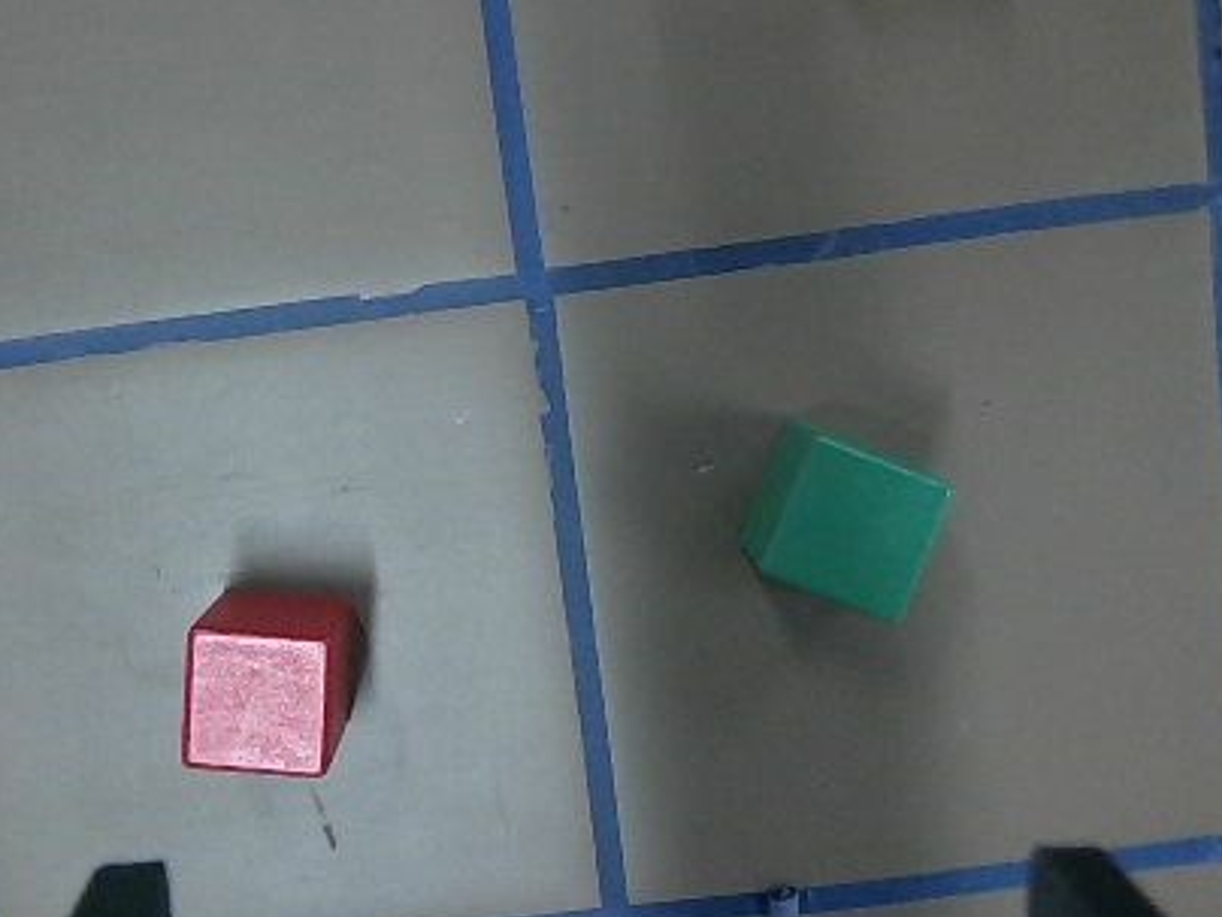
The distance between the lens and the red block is 0.462 meters.
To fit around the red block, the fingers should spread 0.056 meters.
